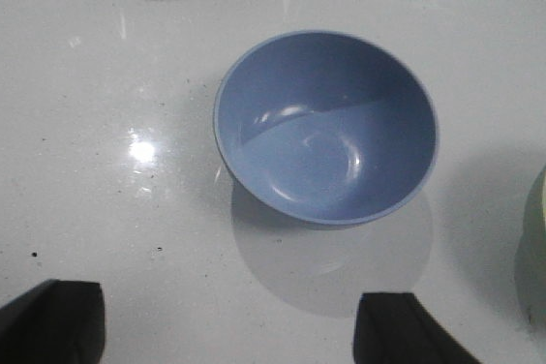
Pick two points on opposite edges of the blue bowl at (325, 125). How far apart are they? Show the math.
Physical size ≈ 13.2 cm
Opposite edges: (225, 77), (426, 177)
Size in the image = √((426 - 225)² + (177 - 77)²) = 225 px
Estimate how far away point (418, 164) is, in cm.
28.2
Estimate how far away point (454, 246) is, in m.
0.311
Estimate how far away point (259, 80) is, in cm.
31.5
